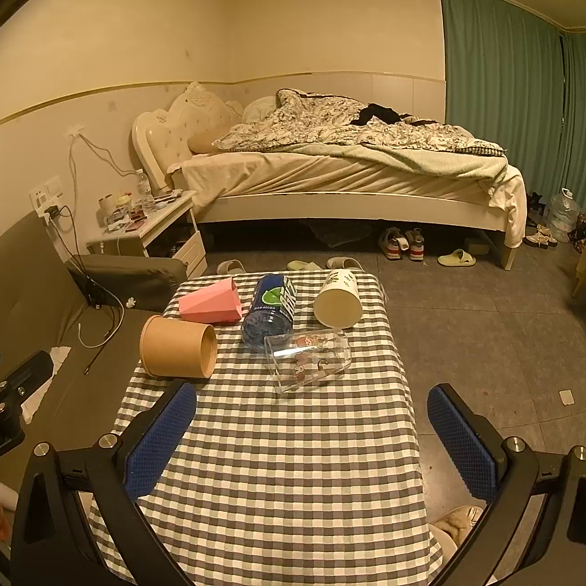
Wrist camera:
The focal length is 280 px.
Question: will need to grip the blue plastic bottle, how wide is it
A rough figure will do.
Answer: 6cm

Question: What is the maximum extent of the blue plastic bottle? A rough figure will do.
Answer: 12cm

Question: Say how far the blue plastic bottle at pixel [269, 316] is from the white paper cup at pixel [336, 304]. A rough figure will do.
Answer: 10cm

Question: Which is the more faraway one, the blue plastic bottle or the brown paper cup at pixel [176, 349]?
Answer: the blue plastic bottle

